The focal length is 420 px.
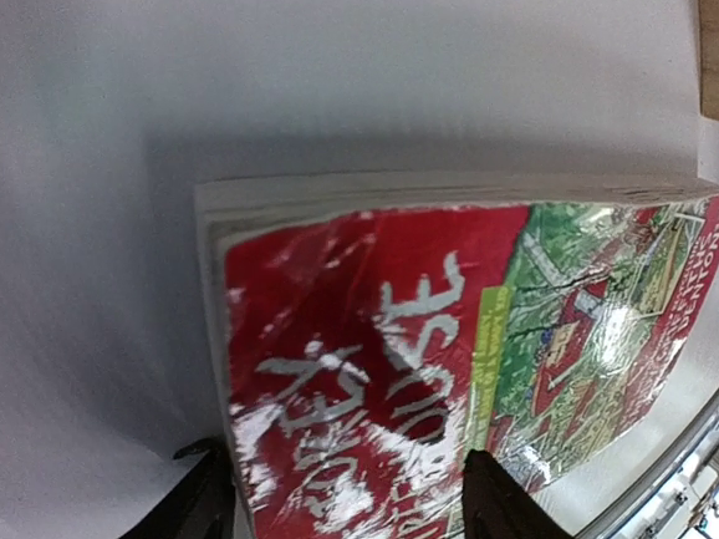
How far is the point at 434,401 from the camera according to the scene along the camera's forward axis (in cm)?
8.5

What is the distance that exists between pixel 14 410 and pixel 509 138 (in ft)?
0.408

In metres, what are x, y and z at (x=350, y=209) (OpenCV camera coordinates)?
(-0.001, -0.008, 0.054)

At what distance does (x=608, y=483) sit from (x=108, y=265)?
362mm

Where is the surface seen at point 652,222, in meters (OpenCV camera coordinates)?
(0.076, -0.012, 0.092)

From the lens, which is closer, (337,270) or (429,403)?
(337,270)

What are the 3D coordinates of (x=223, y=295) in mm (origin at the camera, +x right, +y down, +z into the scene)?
(-17, 3, 50)

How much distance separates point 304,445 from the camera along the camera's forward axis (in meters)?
0.072

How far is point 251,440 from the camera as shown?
0.065m

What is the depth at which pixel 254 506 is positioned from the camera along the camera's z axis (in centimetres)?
7.5

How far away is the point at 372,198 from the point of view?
0.200 feet

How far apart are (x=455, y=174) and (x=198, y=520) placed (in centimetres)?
8.6

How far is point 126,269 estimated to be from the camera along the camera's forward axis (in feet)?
0.217

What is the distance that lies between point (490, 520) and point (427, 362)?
0.107 ft

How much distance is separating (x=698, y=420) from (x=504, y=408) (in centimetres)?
49.0

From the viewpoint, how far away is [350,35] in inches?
2.60

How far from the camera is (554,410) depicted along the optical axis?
0.385 ft

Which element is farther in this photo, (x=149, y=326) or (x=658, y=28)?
(x=658, y=28)

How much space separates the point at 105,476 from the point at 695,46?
235 millimetres

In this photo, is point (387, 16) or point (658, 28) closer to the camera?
point (387, 16)

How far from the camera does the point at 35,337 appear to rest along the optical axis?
0.205 ft
